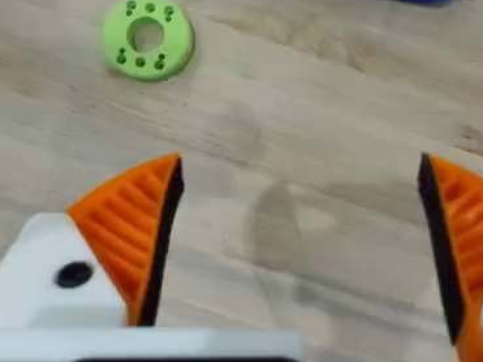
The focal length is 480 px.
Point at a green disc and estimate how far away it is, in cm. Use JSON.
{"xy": [152, 64], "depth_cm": 48.0}
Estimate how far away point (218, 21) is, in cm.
51.1
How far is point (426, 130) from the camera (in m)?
0.512
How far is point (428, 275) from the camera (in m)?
0.498
